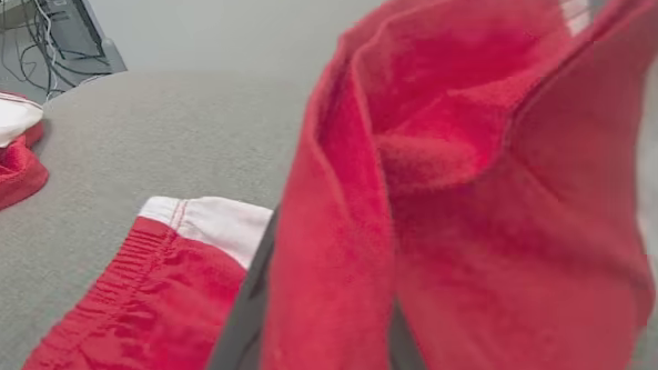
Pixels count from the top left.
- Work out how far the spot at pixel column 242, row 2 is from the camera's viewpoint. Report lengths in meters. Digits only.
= 0.839
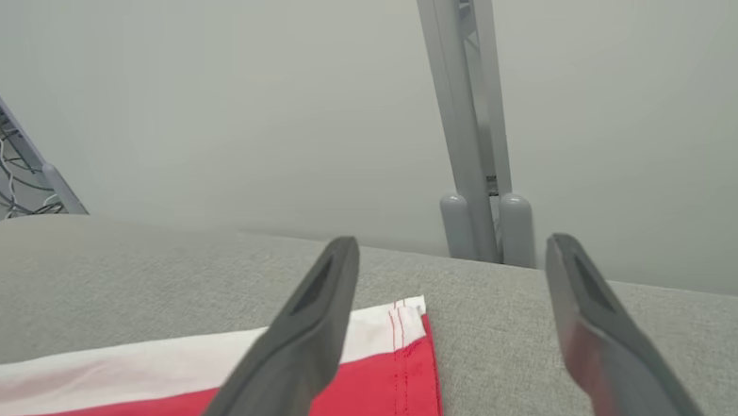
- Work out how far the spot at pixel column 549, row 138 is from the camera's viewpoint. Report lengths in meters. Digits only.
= 0.468
